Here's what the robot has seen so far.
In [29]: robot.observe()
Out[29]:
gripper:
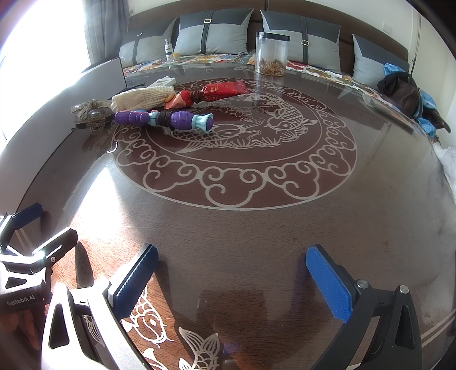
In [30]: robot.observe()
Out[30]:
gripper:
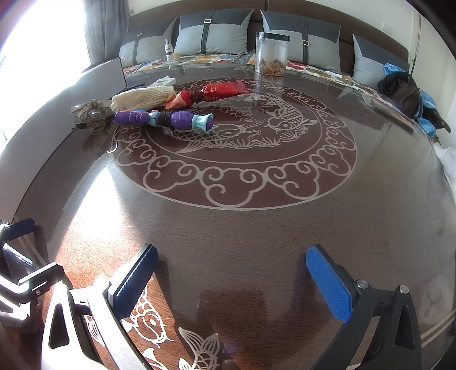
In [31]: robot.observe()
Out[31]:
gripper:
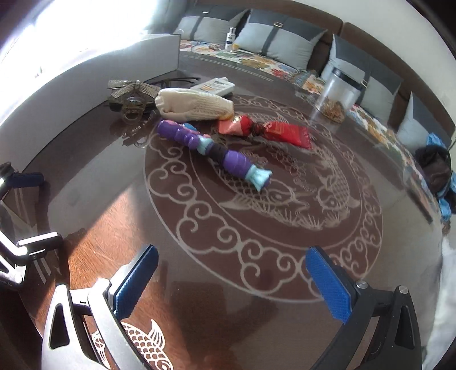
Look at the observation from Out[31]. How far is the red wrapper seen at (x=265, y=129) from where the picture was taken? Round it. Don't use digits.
Twenty centimetres.
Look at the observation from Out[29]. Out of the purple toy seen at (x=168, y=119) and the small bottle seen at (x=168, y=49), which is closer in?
The purple toy.
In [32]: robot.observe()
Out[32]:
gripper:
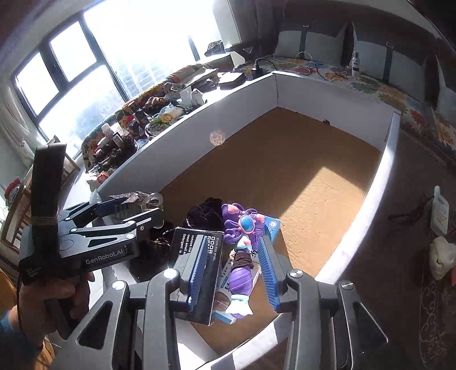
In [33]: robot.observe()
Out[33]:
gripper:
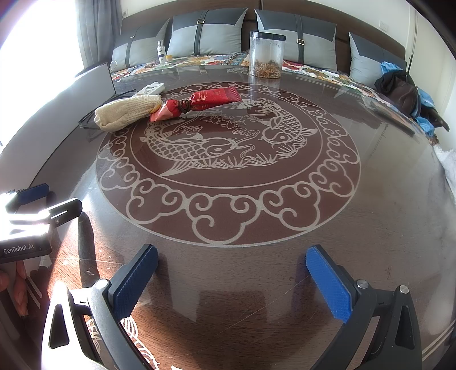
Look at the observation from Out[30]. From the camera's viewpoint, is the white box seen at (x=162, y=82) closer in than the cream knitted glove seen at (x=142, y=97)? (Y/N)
N.
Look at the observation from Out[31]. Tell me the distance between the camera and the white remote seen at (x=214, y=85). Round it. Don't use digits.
Twenty-seven centimetres.
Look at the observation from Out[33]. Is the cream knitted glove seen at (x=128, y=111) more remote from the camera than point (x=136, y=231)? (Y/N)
Y.
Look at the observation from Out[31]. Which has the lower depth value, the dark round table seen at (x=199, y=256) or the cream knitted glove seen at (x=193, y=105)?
The dark round table.
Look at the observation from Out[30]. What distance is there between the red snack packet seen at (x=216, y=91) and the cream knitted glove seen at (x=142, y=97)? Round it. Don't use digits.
Eleven centimetres.
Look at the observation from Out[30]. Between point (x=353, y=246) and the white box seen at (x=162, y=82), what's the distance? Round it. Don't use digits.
Forty-one centimetres.
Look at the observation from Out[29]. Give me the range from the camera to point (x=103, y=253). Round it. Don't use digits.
Eleven centimetres.
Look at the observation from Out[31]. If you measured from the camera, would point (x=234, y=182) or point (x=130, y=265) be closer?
Point (x=130, y=265).
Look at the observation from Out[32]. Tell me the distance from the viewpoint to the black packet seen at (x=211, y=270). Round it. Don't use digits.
Sixteen centimetres.
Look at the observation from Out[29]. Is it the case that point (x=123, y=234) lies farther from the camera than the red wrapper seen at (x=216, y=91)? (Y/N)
N.
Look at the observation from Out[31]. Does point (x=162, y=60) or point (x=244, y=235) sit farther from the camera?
Point (x=162, y=60).
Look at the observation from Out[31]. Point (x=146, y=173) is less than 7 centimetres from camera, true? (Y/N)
N.
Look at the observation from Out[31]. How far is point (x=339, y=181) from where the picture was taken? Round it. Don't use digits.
Twenty-one centimetres.
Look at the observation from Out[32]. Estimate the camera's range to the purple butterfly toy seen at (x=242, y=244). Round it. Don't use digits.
Eighteen centimetres.
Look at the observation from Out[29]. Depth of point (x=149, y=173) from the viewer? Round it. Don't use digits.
Sixteen centimetres.
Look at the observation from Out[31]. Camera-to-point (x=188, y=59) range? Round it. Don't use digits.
Forty-one centimetres.
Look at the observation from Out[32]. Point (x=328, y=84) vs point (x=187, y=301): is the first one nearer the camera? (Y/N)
N.
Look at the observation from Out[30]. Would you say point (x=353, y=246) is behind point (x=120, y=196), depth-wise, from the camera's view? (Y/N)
N.
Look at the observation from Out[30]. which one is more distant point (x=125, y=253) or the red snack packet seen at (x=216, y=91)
The red snack packet seen at (x=216, y=91).
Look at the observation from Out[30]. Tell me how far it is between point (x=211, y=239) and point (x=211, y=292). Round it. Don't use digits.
Four centimetres.
